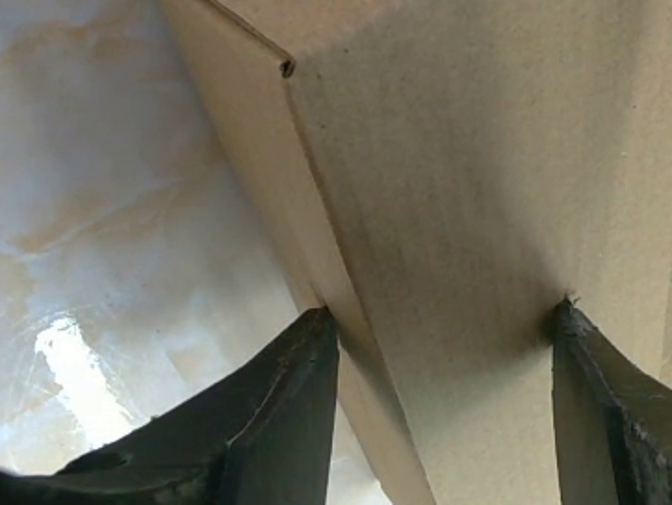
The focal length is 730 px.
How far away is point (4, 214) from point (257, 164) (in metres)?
0.04

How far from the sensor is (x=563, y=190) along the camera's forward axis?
0.11 m

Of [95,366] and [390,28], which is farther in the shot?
[95,366]

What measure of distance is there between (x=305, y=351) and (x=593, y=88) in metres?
0.06

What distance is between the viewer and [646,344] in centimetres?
16.5

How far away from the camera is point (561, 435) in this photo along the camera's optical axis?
0.12 metres

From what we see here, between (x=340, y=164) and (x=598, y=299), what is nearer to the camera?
(x=340, y=164)

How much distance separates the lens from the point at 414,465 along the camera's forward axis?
14.4 cm

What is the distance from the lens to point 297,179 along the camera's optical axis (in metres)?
0.09

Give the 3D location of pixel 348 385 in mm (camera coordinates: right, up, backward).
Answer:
(3, -30, -167)

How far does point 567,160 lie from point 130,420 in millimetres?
108

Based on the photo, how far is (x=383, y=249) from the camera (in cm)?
9.8

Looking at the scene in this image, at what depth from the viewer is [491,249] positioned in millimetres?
111

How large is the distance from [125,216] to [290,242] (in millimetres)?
31

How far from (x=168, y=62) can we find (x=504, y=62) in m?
0.06

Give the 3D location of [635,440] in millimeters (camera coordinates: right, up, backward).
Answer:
(34, -21, -78)

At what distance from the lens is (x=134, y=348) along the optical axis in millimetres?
153

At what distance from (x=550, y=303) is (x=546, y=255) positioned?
14 mm

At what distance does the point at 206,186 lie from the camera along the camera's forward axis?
0.14m

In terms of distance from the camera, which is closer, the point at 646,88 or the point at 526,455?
the point at 646,88

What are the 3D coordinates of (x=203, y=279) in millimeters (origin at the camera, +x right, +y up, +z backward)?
(-26, -5, -153)

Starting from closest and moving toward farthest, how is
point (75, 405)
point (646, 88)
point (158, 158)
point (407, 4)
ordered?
point (407, 4) → point (646, 88) → point (158, 158) → point (75, 405)

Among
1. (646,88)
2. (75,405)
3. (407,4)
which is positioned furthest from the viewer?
(75,405)
